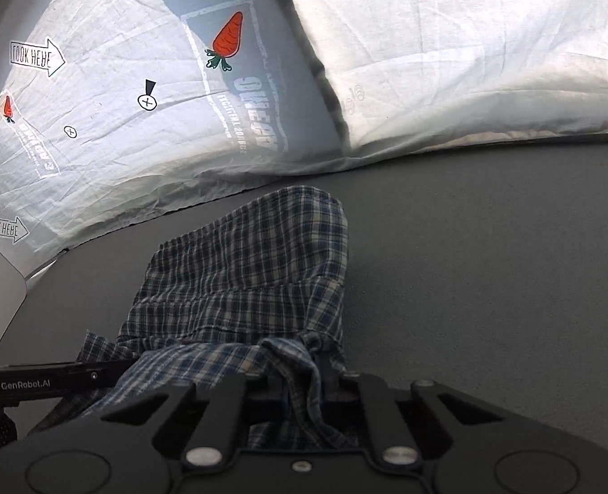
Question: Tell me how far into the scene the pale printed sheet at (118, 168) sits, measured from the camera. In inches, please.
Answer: 18.7 in

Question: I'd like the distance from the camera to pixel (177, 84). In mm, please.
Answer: 332 mm

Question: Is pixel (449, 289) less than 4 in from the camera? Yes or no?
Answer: no

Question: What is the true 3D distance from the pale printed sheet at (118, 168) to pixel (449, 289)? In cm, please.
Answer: 50.9 cm

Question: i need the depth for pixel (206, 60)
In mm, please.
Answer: 303 mm

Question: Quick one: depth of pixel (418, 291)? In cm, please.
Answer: 18.6 cm

